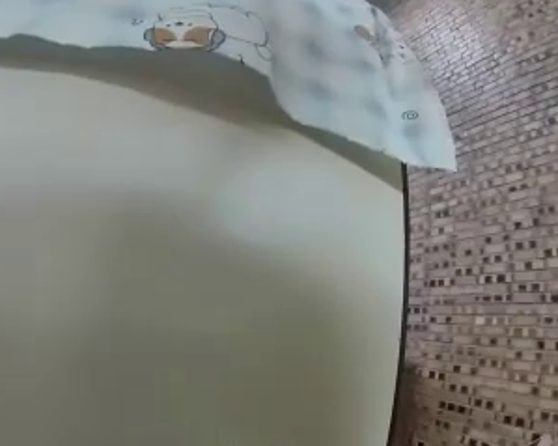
- For this image, is the surface at (178, 286) less than 0.5 metres away from the camera? Answer in JSON.
- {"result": true}
- The surface at (178, 286) from the surface at (254, 86), distance (meters)? Answer in JSON.
- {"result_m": 0.188}
- Could you estimate how far the surface at (17, 86) is from the camera (meters)? Answer in JSON.
- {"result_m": 0.175}
- The surface at (474, 295) or the surface at (17, 111), which one's closer? Answer in JSON.
- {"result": "surface at (17, 111)"}
